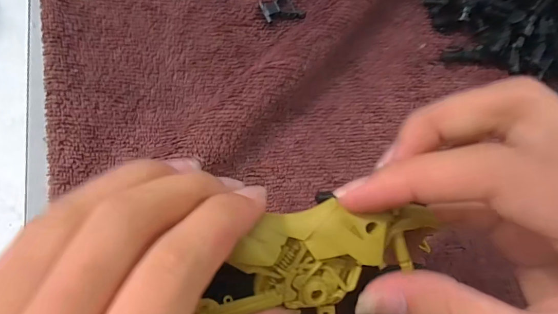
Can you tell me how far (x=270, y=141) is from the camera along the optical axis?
0.569 ft

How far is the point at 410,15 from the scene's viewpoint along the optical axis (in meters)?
0.20

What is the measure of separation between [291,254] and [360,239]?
0.02 m

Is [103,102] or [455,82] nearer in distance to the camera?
[103,102]

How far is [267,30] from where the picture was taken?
0.603 ft

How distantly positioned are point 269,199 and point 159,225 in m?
0.08

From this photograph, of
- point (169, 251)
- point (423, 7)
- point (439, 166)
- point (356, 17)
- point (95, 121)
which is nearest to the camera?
point (169, 251)

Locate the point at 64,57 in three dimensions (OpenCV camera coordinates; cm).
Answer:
(-9.8, -4.5, 15.3)

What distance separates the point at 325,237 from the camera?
0.393 ft

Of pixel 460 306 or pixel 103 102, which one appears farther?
pixel 103 102

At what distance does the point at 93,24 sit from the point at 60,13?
0.01 m

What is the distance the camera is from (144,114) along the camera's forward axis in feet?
0.53

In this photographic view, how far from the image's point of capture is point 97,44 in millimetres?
161

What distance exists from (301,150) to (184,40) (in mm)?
80

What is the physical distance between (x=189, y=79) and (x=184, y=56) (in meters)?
0.01

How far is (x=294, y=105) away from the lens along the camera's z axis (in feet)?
0.58

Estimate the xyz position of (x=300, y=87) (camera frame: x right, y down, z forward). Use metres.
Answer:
(0.010, -0.034, 0.174)

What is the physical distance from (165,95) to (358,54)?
0.340 ft

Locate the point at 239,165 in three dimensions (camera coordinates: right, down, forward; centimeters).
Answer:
(-1.9, 0.4, 16.5)

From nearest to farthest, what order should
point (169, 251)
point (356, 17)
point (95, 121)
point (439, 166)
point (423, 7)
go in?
point (169, 251)
point (439, 166)
point (95, 121)
point (356, 17)
point (423, 7)

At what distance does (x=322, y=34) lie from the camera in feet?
0.58

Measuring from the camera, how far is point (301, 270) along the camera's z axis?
12.1 cm
